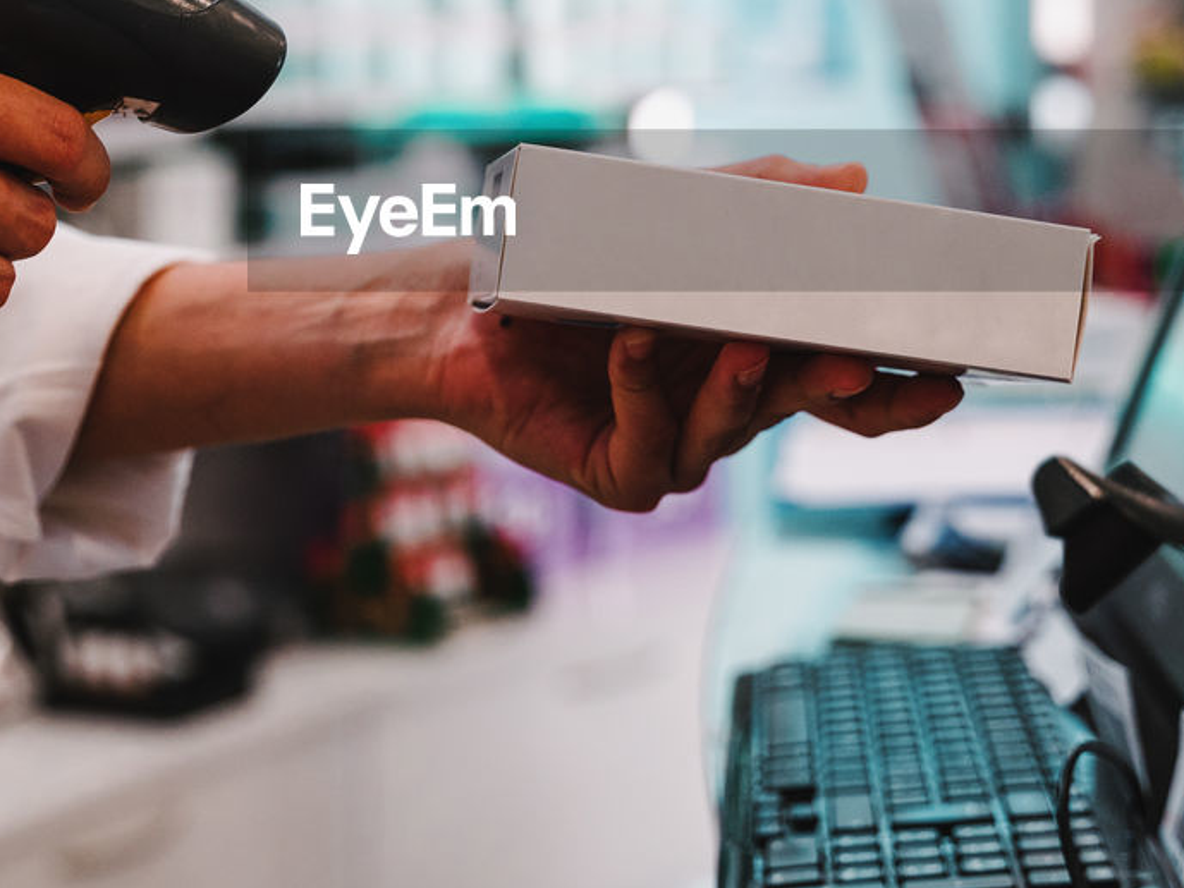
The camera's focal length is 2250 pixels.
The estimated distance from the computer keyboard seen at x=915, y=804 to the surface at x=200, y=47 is 356 millimetres.
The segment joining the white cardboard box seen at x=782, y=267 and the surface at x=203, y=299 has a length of 335 millimetres.
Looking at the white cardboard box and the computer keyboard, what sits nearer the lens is the white cardboard box.
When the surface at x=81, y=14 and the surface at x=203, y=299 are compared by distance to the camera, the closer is the surface at x=81, y=14.
